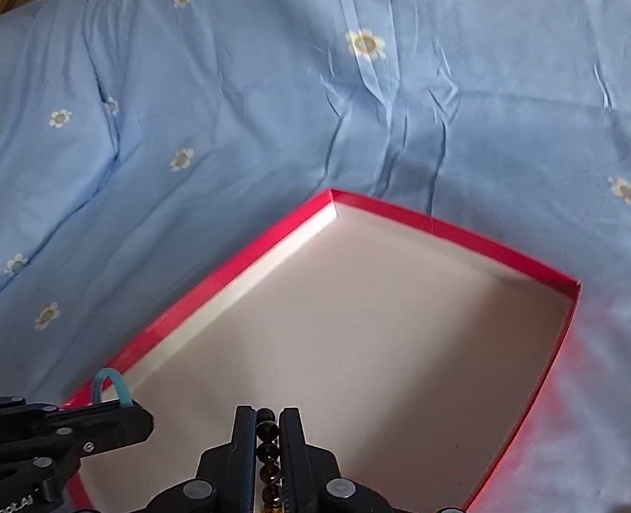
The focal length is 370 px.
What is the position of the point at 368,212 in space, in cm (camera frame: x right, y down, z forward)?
(4.3, -3.6, 29.4)

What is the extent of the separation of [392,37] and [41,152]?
65.3cm

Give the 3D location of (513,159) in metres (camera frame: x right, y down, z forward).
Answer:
(0.195, -0.101, 0.318)

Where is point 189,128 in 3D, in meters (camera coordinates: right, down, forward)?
(-0.196, -0.216, 0.555)

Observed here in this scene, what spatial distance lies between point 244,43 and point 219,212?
0.875 ft

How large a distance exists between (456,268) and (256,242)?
0.145m

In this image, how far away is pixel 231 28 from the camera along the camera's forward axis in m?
0.462

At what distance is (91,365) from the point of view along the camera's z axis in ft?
0.810

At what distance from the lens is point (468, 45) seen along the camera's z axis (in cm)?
35.7

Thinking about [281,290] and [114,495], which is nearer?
[114,495]

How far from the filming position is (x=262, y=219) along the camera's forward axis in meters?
0.372

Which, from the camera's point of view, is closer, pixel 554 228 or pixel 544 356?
pixel 544 356

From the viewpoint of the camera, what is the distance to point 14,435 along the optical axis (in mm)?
115

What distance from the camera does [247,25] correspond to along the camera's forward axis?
45.0cm

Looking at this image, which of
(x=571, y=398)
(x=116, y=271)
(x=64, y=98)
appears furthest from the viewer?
(x=64, y=98)

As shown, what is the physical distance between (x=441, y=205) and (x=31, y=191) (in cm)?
67.1

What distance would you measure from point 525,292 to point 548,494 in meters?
0.128

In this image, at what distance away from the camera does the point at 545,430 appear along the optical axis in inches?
5.75

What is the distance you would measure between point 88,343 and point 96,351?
41 millimetres

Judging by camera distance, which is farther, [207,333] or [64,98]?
[64,98]

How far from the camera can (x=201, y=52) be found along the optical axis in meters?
0.505

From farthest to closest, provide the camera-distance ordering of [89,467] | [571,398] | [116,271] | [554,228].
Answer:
[116,271] → [554,228] → [89,467] → [571,398]

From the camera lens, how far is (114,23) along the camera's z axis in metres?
0.559
